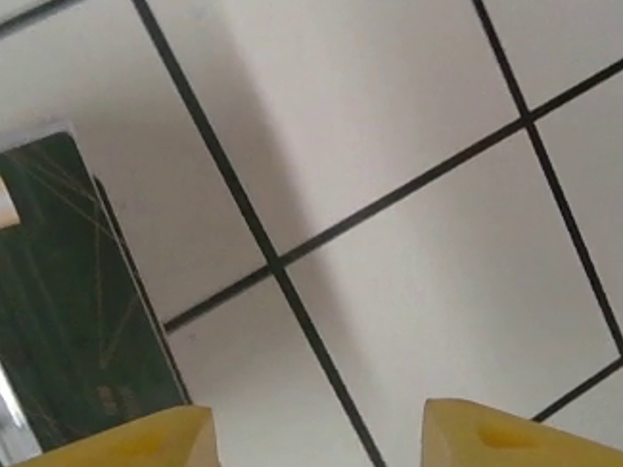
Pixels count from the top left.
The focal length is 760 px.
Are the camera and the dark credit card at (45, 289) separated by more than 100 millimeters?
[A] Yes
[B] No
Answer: A
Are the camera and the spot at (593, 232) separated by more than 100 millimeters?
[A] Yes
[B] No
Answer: A
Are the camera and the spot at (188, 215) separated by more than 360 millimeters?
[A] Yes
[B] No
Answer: B
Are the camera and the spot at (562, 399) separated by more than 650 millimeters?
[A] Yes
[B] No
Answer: B
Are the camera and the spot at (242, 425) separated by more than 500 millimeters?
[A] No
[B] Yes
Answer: A
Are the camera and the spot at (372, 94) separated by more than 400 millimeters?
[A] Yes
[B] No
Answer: B
